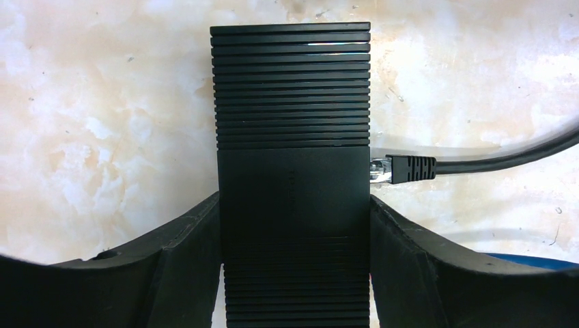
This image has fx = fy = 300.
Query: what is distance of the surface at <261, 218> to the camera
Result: The surface at <261, 218> sits about 0.129 m away.
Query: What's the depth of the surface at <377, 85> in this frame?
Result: Looks like 0.148 m.
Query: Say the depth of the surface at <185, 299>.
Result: It's roughly 0.091 m from the lens.
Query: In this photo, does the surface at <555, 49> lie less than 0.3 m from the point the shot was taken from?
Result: Yes.
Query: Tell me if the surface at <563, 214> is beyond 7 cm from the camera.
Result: Yes.
